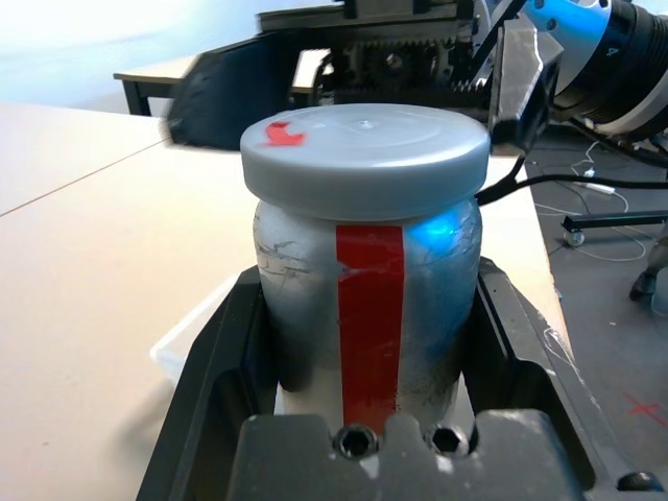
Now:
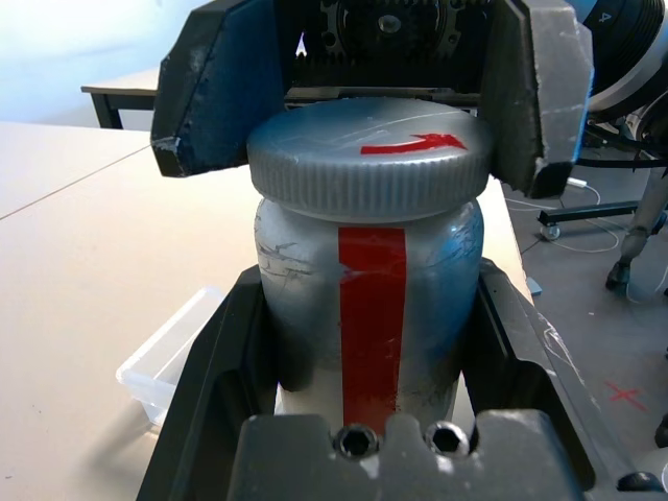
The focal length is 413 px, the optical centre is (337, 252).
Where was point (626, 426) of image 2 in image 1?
[645, 440]
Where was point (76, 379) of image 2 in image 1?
[109, 355]
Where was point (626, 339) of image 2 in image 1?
[649, 352]
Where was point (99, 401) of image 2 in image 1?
[131, 377]
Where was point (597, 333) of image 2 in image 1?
[618, 343]
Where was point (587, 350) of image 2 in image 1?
[606, 360]
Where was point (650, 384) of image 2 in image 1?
out of view
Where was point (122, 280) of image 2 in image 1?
[153, 262]
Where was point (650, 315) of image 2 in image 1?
out of view
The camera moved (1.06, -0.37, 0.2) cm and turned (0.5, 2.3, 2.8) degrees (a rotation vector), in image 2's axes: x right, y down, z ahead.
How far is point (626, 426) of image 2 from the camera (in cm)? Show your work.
Same point in image 1: (645, 440)
Lens distortion: small
Without the rotation = (645, 440) rotated by (-0.5, -2.3, -2.8) degrees = (630, 424)
Disparity in x = 630 − 626 = 4 px, too small to triangulate
Depth by eye ≈ 110.1 cm
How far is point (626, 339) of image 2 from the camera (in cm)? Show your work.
Same point in image 1: (649, 352)
Lens distortion: small
Without the rotation = (649, 352) rotated by (-0.5, -2.3, -2.8) degrees = (629, 338)
Disparity in x = 629 − 626 = 3 px, too small to triangulate
Depth by eye ≈ 138.0 cm
